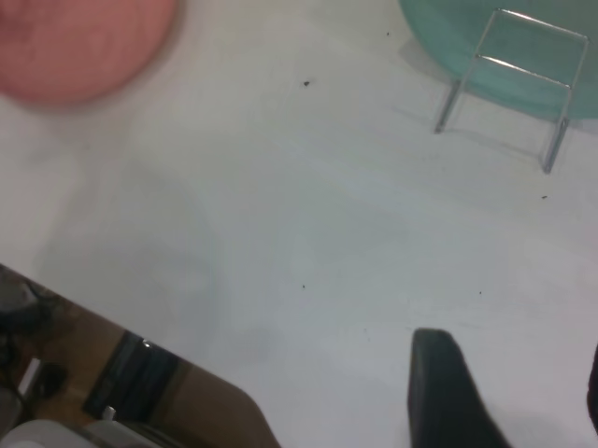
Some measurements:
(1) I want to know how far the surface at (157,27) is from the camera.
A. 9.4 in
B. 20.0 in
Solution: B.
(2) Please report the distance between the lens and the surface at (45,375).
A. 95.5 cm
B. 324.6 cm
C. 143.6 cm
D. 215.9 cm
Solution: C.
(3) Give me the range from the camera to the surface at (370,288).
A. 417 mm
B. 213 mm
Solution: A.
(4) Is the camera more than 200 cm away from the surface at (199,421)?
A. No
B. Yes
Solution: A.
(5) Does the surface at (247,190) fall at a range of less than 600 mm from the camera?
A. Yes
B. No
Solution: A.
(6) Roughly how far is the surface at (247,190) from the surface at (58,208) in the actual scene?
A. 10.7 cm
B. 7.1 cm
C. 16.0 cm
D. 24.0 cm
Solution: C.
